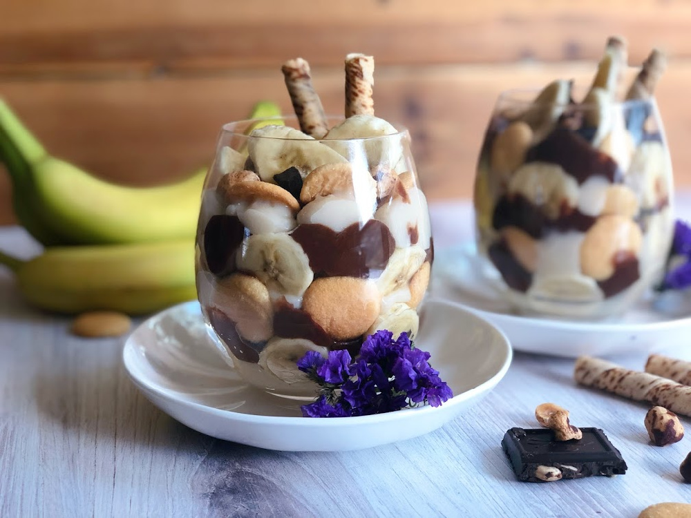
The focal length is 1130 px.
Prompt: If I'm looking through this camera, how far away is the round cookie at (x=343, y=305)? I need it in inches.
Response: About 17.9 inches.

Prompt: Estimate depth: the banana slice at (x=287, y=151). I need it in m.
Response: 0.453 metres or so.

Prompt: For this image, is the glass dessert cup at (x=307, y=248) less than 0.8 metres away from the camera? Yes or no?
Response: Yes.

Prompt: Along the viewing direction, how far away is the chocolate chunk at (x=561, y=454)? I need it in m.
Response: Somewhere near 0.440 metres.

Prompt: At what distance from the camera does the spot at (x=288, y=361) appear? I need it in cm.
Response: About 46.7 centimetres from the camera.

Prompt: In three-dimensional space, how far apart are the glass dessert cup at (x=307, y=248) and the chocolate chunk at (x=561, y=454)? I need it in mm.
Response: It's about 128 millimetres.

